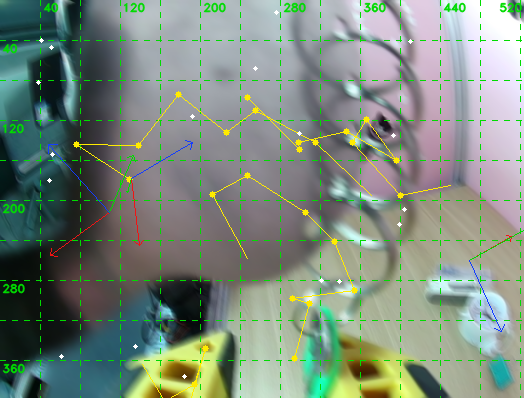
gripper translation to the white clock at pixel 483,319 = 331 millimetres right / 209 millimetres down / 125 millimetres forward
